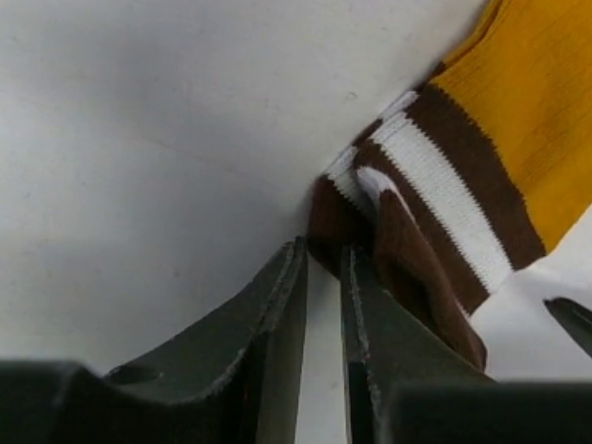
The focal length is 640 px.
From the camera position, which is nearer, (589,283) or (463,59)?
(463,59)

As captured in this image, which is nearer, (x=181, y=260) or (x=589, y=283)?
(x=181, y=260)

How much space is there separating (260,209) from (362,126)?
0.032m

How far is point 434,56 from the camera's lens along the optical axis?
15.4cm

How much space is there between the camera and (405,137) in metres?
0.155

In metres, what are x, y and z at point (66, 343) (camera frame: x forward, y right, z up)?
(0.149, -0.051, -0.027)

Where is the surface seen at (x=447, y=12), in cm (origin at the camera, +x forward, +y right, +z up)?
(15.0, 3.7, 5.1)

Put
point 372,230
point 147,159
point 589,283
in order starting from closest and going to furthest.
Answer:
point 147,159
point 372,230
point 589,283

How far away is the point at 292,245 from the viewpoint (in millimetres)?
147

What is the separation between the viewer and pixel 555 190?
186 millimetres

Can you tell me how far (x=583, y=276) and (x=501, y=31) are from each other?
0.331 ft

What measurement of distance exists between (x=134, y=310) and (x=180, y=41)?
6.3 cm

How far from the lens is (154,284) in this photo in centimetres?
15.1

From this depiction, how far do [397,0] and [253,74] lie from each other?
38mm

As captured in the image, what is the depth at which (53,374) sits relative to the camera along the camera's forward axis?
37 mm

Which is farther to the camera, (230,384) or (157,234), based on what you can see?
(157,234)

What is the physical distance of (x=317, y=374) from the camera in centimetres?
18.3

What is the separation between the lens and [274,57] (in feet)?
0.456

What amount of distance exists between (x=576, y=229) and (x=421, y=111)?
3.28 inches

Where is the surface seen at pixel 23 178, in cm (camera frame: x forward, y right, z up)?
(13.0, -5.4, 0.9)

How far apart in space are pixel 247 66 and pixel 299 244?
4.1 cm

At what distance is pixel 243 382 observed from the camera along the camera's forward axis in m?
0.078

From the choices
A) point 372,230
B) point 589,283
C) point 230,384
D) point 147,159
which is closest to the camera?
point 230,384
